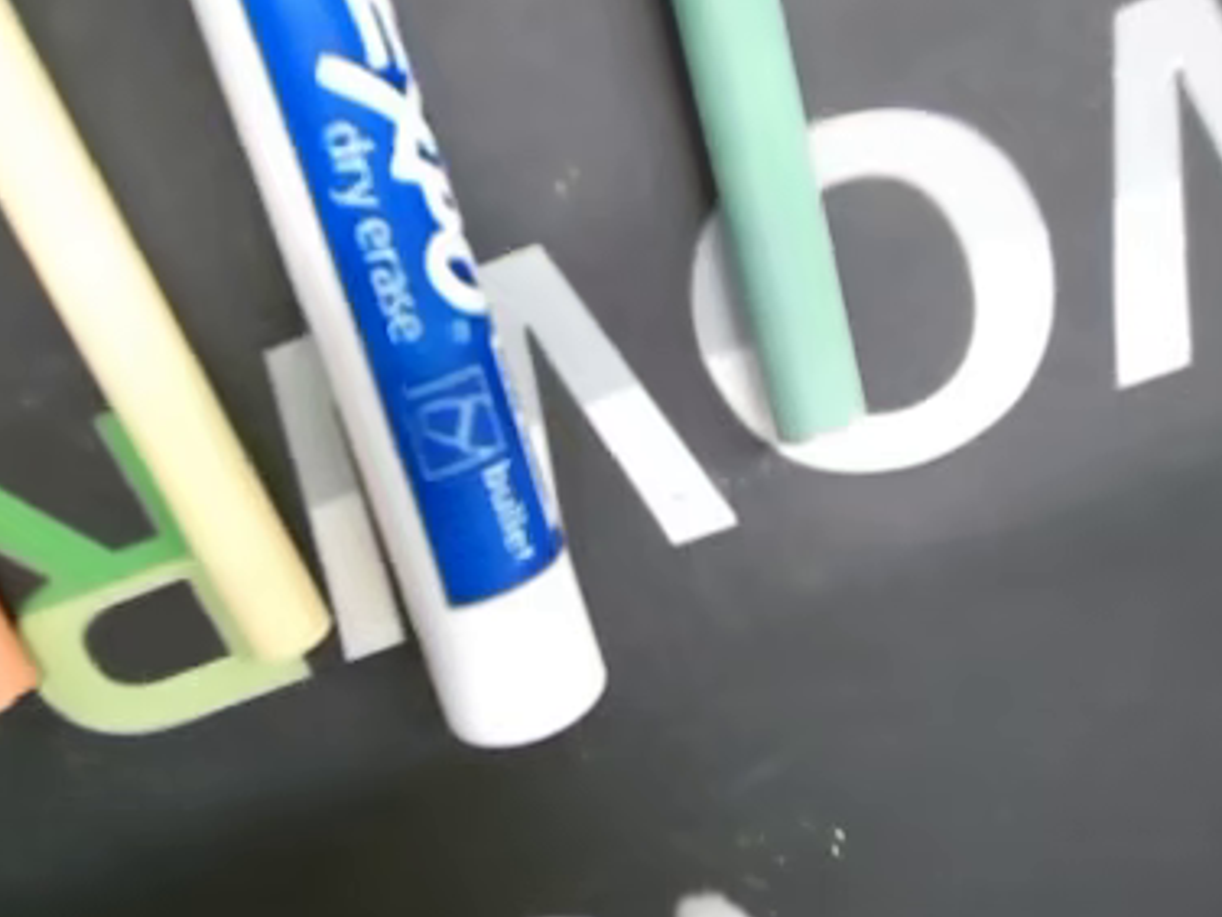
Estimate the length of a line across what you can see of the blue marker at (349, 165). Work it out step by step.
Physical span ≈ 1.6 cm
Edges: (262, 197), (434, 136)
Span in pixels = √((434 − 262)² + (197 − 136)²) = 182 px
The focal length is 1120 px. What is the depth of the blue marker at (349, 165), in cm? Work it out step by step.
Depth = focal length × physical span / span in pixels = 1120 × 1.6 / 182 = 9.8 cm
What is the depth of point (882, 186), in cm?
11.7
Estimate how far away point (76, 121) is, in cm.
11.5
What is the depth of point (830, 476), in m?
0.13
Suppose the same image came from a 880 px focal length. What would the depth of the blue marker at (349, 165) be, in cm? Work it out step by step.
Depth = focal length × physical span / span in pixels = 880 × 1.6 / 182 = 7.7 cm
